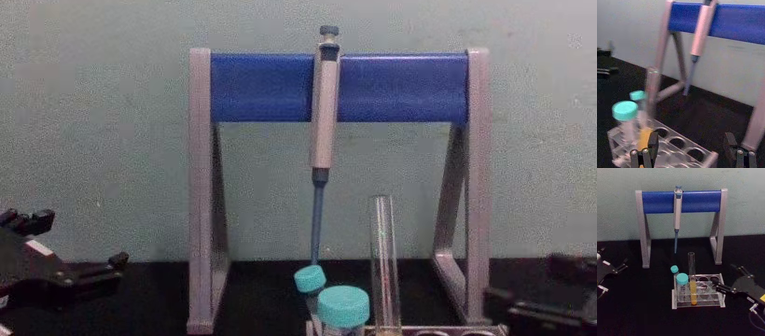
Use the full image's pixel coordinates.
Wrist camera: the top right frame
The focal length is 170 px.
Distance between the surface at (651, 142) and the surface at (749, 31) please
Measure in cm. A rough figure will do. Number only.

27

Find the depth of the surface at (749, 31). Measure in cm. A rough figure will do. Number only.

31

Distance from camera: which is greater, the surface at (705, 65) or the surface at (747, 2)?

surface at (705, 65)

Need depth of the surface at (651, 142) from the camera. Measure in cm. A rough figure will do. Number only.

15

Looking at this photo, what's the depth of the surface at (728, 16), in cm? A rough figure will do. Number only.

33

So how far away from us is the surface at (678, 139) in this picture, in cm? A rough figure will do. Number only.

36

Is the surface at (721, 46) less than 90 cm from the camera? (yes/no)

Yes.

